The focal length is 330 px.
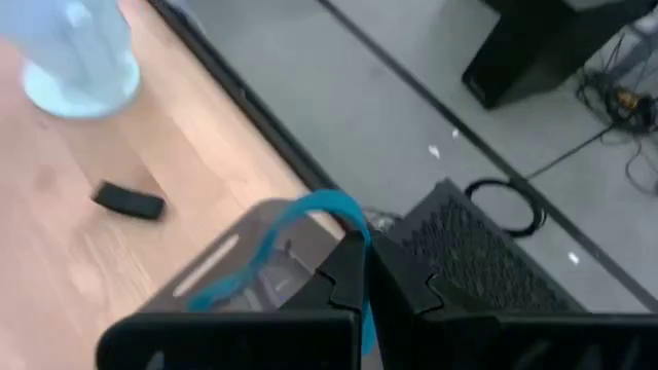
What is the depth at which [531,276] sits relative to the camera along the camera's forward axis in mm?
646

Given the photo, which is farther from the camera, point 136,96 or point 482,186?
point 482,186

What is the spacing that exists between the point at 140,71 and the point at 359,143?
3.675 feet

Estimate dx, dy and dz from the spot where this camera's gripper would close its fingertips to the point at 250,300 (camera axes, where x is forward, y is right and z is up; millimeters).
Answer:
(170, -78, -77)

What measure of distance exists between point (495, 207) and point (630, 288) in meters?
0.664

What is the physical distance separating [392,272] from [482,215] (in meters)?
0.687

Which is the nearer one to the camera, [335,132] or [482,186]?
[482,186]

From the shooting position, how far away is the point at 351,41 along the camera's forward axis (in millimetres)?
1726

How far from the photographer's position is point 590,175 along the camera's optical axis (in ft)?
5.199

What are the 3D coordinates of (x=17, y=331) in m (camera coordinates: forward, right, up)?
(0.241, -0.228, -0.105)

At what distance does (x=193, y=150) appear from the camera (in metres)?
0.333

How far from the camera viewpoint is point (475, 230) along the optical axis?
2.200ft

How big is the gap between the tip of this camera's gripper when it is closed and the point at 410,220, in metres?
0.569

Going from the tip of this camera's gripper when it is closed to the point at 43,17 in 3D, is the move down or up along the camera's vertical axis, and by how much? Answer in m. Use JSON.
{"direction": "up", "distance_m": 0.140}

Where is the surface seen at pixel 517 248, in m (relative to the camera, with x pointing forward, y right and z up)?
(0.670, 0.379, -0.124)

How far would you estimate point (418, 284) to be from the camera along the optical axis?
0.068 meters

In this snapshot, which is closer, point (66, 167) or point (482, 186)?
point (66, 167)

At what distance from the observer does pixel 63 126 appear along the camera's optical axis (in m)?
0.319

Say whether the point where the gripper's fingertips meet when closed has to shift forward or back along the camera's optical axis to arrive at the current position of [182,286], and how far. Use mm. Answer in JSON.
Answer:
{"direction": "forward", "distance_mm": 104}

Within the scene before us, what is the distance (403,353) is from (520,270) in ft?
2.277

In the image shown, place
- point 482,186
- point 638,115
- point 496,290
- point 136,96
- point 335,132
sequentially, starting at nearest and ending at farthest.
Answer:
point 136,96 < point 496,290 < point 482,186 < point 335,132 < point 638,115

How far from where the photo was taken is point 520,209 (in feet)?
4.278

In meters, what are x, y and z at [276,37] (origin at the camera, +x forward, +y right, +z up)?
(1.645, -0.272, 0.744)

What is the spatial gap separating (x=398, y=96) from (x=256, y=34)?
0.760 m

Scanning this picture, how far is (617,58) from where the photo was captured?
1.885 metres

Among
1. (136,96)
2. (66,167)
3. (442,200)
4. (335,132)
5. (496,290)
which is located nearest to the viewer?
(66,167)

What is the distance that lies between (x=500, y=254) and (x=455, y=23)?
176.5 cm
